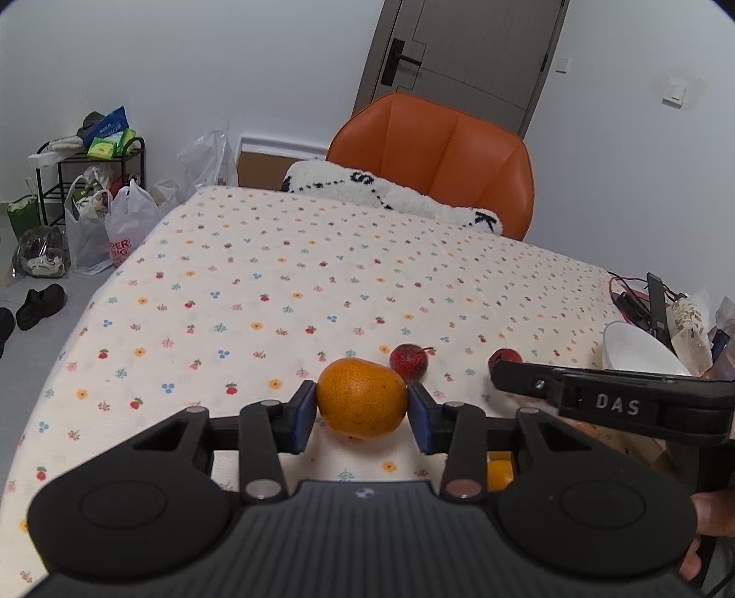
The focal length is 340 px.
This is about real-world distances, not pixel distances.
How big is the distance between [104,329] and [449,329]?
261mm

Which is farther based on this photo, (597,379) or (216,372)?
(216,372)

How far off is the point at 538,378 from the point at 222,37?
5.571 ft

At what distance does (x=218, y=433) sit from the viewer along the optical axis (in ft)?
0.308

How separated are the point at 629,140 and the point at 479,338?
4.083 feet

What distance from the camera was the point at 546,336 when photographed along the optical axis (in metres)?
0.306

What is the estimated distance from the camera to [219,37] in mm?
1062

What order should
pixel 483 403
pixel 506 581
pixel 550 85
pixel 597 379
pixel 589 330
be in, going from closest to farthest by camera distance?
pixel 506 581, pixel 597 379, pixel 483 403, pixel 589 330, pixel 550 85

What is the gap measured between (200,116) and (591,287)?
1650 mm

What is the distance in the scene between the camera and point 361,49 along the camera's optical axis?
1210mm

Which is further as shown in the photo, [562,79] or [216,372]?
[562,79]

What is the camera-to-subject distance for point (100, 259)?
116.2 centimetres

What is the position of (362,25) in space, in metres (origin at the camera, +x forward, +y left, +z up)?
(1.129, 0.011, 1.243)

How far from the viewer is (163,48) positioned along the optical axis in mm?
1025

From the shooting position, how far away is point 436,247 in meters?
0.396

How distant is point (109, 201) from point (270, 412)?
145.2 centimetres

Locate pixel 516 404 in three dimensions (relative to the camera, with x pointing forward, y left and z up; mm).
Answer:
(225, -110, -70)

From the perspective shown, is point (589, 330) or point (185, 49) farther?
point (185, 49)

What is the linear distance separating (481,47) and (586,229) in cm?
98.4

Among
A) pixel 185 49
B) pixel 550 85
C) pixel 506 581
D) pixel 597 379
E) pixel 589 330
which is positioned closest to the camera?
pixel 506 581

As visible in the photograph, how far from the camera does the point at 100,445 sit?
0.124 metres

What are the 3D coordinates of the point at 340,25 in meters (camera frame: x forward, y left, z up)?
(1.120, 0.106, 1.235)

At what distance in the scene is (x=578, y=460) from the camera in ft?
0.198
